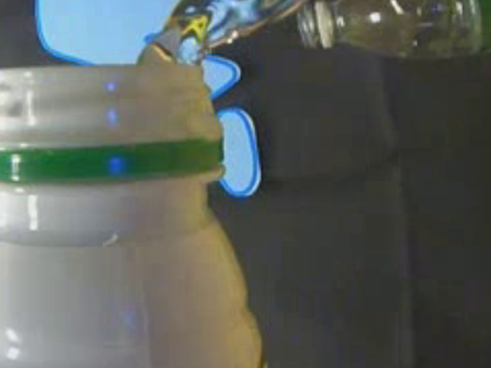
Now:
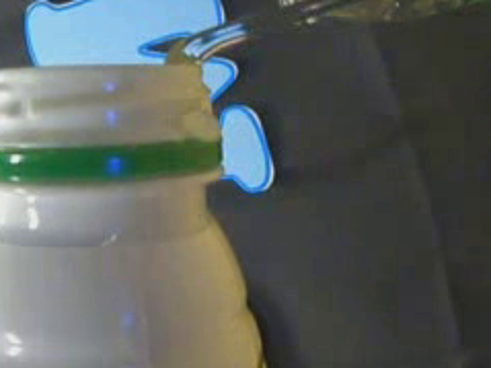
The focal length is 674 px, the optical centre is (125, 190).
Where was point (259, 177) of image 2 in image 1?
[247, 182]
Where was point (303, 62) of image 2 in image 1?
[303, 73]
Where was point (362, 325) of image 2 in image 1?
[318, 340]
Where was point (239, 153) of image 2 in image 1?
[234, 156]
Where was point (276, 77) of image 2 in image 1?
[275, 84]
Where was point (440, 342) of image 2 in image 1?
[392, 366]
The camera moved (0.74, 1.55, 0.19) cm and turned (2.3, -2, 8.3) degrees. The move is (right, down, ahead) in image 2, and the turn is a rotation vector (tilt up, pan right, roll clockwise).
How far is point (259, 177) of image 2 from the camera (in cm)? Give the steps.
In image 1: (247, 182)
Lens distortion: small
Corrected for the turn = (247, 182) rotated by (-2.3, 2, -8.3) degrees = (271, 190)
Disparity in y = 190 − 177 = 13 px
Pixels from centre = 190 − 190 = 0 px
Depth = (focal length × move down − pixels from centre × move ahead) ÷ disparity = (674 × 1.55 − 0 × 0.19) ÷ 13 = (1044.7 − 0) ÷ 13 = 1044.7 ÷ 13 = 80.4 cm
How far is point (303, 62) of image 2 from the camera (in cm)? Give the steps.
In image 1: (303, 73)
Lens distortion: too large to triangulate
Depth ≈ 74.3 cm
